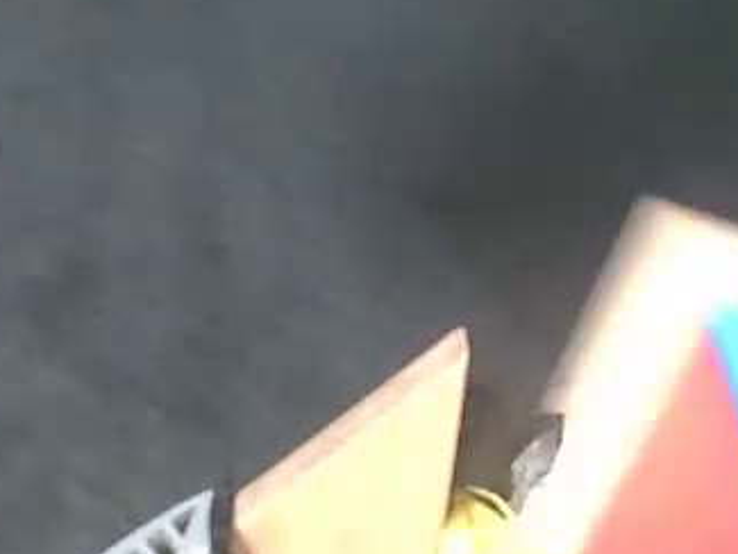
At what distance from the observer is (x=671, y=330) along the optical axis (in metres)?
0.17

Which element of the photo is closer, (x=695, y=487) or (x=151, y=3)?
(x=151, y=3)

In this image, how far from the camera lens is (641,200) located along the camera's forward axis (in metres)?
0.17

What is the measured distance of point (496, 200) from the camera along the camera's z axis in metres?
0.17

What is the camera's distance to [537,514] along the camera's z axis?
177 millimetres

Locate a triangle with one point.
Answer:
(364,532)

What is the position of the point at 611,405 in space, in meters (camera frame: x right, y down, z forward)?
(0.040, 0.021, 0.173)

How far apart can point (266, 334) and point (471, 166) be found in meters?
0.04

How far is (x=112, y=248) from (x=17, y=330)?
2.1 centimetres

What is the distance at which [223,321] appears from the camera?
0.17m

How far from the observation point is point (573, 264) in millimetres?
169

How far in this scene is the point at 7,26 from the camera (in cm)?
15.4

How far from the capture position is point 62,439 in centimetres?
17.2

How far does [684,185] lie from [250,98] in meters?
0.07

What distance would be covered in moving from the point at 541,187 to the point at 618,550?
0.215 feet

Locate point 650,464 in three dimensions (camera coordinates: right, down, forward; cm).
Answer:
(4.8, 3.2, 17.6)
